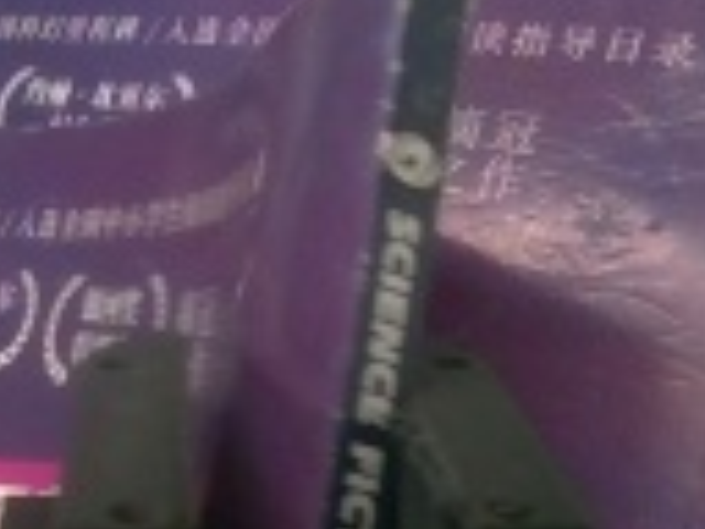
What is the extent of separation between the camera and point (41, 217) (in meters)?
0.161

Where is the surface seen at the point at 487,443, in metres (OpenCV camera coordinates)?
(0.009, 0.012, 0.082)

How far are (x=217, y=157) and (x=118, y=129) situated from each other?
3.2 centimetres

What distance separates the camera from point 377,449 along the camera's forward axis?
0.084 metres

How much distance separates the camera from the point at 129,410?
0.089 metres

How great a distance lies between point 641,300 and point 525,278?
0.039 ft

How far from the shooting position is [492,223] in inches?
5.30

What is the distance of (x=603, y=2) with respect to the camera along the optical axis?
13.9 centimetres

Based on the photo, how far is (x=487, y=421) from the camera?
85 mm

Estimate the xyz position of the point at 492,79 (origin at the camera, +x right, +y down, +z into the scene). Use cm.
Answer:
(1.5, -2.1, 14.1)

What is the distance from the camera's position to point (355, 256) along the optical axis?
84mm

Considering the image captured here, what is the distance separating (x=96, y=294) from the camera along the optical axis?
148 mm

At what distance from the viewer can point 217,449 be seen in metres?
0.093

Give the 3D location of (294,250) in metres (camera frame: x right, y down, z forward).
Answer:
(-0.005, -0.001, 0.090)

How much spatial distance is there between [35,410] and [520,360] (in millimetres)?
62
